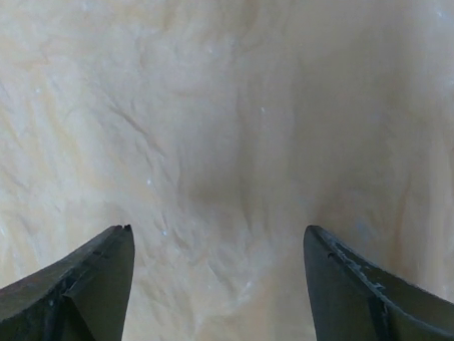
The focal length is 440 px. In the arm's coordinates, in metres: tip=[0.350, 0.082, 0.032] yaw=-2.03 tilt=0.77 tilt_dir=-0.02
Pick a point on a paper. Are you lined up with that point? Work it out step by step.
Paper: at (218, 88)
Where the gripper would land if lowered straight down: (233, 220)
Gap right in the image ≈ -0.005 m
Gap up in the image ≈ 0.049 m
Image right, in the arm's axes = (cos(yaw), sin(yaw)) = (cos(-2.03), sin(-2.03)) = (-0.443, -0.896)
Image up, in the arm's axes = (-sin(yaw), cos(yaw)) = (0.896, -0.443)
Move = gap right × image right + gap up × image up = -0.005 × (-0.443, -0.896) + 0.049 × (0.896, -0.443) = (0.046, -0.017) m
New position = tip + move = (0.350, 0.082) + (0.046, -0.017) = (0.396, 0.065) m
Length of the move = √(0.046² + (-0.017)²) = 0.049 m
Lined up (within 0.02 m)? 0.049 ≥ 0.02, so no
